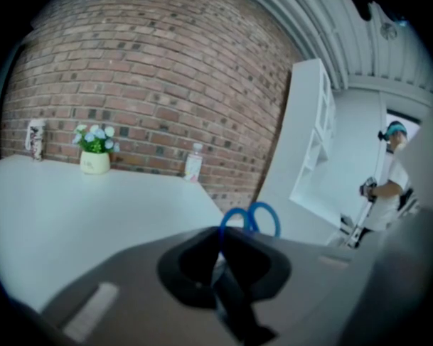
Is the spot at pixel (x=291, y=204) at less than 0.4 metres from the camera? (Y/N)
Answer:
N
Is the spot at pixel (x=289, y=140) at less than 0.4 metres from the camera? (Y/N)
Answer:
N
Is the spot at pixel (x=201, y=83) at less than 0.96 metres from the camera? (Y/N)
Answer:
Y
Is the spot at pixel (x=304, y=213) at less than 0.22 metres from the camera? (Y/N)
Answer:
N
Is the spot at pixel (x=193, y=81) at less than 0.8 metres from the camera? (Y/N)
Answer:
Y
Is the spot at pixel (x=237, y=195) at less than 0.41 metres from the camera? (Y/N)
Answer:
N
